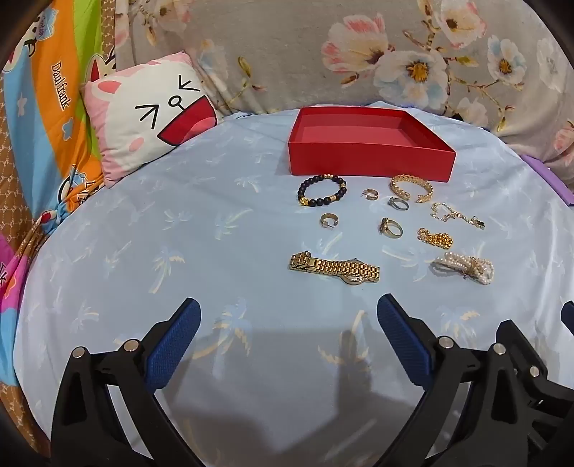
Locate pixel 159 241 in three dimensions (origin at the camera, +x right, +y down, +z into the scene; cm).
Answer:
(-14.5, 0.9, 22.0)

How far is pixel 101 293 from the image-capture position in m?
0.167

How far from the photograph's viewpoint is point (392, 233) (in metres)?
0.193

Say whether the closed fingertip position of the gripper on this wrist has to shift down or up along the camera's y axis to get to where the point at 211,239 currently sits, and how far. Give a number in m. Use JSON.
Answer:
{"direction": "up", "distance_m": 0.029}

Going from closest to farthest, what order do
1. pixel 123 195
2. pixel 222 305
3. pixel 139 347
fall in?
pixel 139 347 → pixel 222 305 → pixel 123 195

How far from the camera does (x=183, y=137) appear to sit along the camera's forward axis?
18.83 inches

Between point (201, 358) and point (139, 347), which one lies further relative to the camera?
point (201, 358)

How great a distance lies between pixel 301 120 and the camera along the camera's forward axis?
437mm

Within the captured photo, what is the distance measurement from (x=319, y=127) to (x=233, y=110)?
0.323m

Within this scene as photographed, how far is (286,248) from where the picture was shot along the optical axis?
196 millimetres

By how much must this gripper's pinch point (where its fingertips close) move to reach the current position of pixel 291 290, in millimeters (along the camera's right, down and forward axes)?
(3, 9, 33)

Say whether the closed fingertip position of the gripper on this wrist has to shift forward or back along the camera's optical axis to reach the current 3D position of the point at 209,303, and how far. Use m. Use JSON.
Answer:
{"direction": "forward", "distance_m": 0.029}

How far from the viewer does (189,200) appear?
0.914 feet

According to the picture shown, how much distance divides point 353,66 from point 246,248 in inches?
21.88

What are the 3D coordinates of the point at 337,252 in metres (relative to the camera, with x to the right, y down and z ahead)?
(0.043, 0.017, 0.187)

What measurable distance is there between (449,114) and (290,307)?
2.327 ft

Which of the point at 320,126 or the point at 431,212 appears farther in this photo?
the point at 320,126

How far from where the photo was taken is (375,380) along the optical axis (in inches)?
4.13

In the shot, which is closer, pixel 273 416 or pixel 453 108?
pixel 273 416

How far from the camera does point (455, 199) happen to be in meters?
0.230

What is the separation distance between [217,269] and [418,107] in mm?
661

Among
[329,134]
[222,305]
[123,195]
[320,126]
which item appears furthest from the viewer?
[320,126]

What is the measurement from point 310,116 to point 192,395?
20.23 inches

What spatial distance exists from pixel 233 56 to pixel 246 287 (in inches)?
24.57

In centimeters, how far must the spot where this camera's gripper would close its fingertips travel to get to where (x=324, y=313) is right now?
3.7

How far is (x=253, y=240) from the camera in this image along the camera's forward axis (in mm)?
208

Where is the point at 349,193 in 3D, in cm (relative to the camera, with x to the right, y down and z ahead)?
(7.4, -4.8, 25.5)
